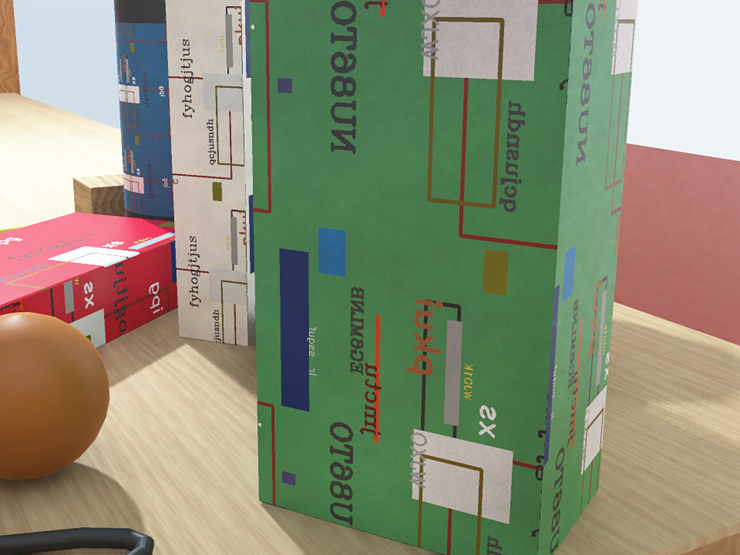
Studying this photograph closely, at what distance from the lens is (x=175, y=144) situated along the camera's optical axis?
1.500ft

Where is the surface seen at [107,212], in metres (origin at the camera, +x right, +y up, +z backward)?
(-0.171, 0.043, -0.635)

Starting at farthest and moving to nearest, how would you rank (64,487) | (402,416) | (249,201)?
(249,201)
(64,487)
(402,416)

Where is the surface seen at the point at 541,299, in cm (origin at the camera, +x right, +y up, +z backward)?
(4.5, -0.6, -25.7)

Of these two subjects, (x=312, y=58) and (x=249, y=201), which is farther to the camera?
(x=249, y=201)

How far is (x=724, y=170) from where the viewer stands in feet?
16.77

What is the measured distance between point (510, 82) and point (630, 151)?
5.81 meters

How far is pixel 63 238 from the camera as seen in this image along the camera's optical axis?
51.8cm

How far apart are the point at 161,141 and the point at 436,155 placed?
1.089ft

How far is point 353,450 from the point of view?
29.7 centimetres

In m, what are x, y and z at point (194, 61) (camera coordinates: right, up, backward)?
(-0.080, 0.099, -0.443)

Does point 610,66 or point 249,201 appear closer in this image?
point 610,66

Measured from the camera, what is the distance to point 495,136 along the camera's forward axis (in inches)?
9.95

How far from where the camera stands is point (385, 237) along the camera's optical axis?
0.902ft

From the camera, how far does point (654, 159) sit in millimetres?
5501

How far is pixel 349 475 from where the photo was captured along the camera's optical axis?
30.0 cm

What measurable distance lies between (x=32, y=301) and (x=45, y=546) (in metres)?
0.16

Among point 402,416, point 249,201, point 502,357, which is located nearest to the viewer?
point 502,357

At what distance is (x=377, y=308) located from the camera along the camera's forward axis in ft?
0.92

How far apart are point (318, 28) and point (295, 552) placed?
0.15m

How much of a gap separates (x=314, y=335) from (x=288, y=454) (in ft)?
0.14

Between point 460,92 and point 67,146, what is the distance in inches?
39.29
